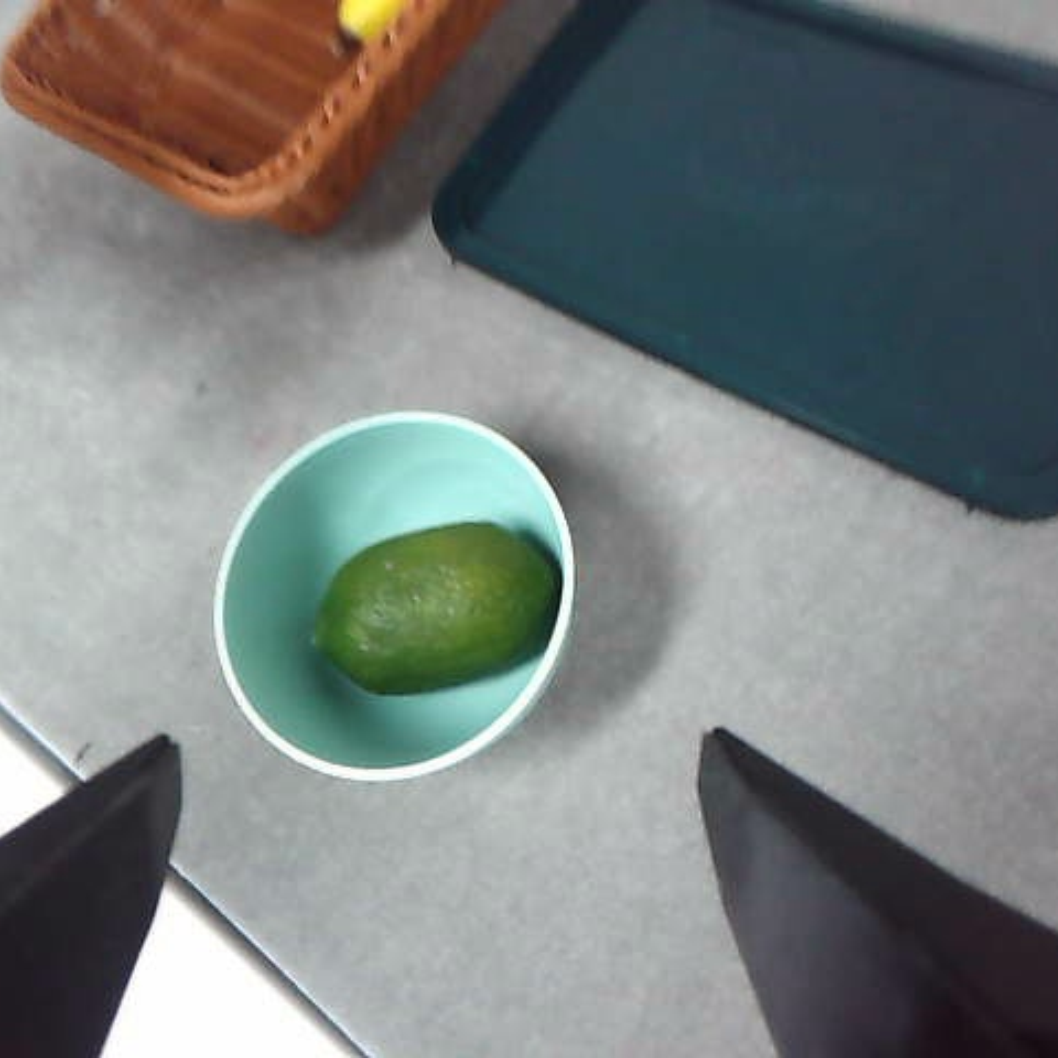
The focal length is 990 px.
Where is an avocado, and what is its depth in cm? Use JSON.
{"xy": [437, 607], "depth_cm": 30.9}
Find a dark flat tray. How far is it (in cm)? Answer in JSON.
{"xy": [821, 221], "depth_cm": 36.5}
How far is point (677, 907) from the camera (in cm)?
30.5
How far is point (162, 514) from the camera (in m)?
0.415
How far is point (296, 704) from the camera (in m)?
0.323
